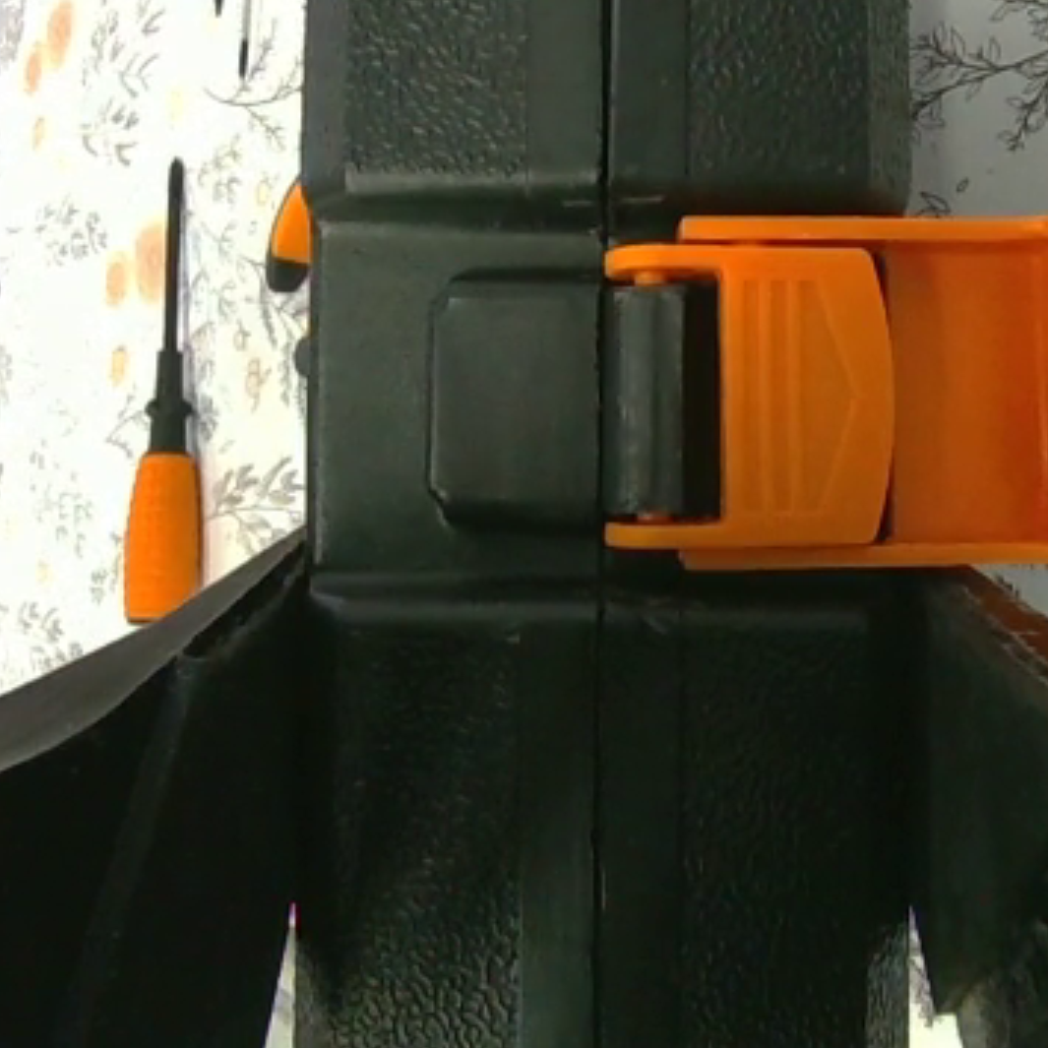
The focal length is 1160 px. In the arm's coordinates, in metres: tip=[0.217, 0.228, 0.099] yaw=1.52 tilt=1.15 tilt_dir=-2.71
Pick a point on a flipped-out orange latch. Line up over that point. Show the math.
Flipped-out orange latch: pixel (898, 391)
Going straight down, the gripper lands at: (980, 536)
Offset right in the picture ≈ 0.042 m (as if seen from straight overhead; perspective puts the point's pixel left of the landing spot)
Offset up in the picture ≈ 0.018 m
Picture right, in the arm's axes = (cos(yaw), sin(yaw)) = (cos(1.52), sin(1.52)) = (0.051, 0.999)
Picture up, in the arm's axes = (-sin(yaw), cos(yaw)) = (-0.999, 0.051)
Move = offset right × picture right + offset up × picture up = 0.042 × (0.051, 0.999) + 0.018 × (-0.999, 0.051) = (-0.016, 0.043) m
New position = tip + move = (0.217, 0.228) + (-0.016, 0.043) = (0.201, 0.271) m
Distance to move = √((-0.016)² + 0.043²) = 0.046 m
Lined up before moving (within 0.02 m)? 0.046 ≥ 0.02, so no
